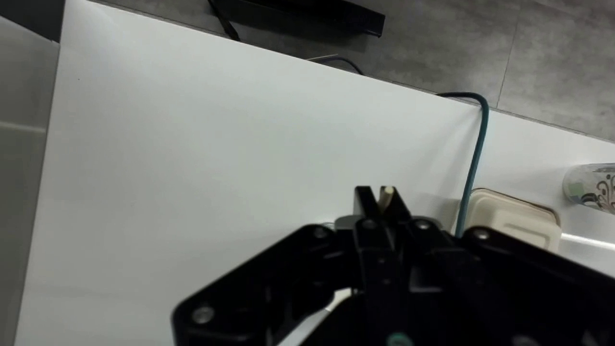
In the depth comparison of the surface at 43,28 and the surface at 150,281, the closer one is the surface at 43,28.
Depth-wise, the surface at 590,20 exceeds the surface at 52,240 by 101 cm.
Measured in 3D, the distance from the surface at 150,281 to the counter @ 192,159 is 16 cm.
